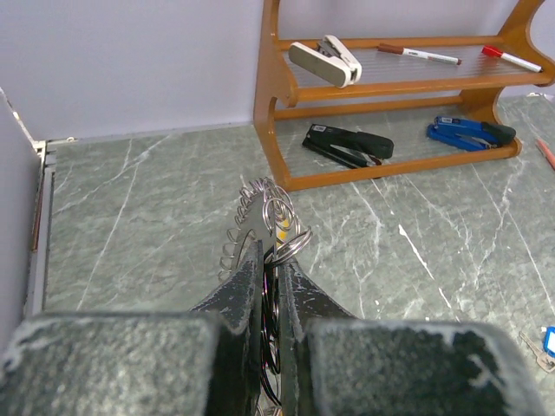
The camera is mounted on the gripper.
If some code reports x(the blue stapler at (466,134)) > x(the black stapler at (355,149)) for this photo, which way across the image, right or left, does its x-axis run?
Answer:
right
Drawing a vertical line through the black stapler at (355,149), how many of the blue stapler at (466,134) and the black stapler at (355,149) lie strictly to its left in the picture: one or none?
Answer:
none
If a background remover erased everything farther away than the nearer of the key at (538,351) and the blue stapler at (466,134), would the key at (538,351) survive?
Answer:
yes
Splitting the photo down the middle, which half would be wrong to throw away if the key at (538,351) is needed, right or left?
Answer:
right
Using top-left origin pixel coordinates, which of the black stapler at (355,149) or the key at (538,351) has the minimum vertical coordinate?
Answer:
the black stapler
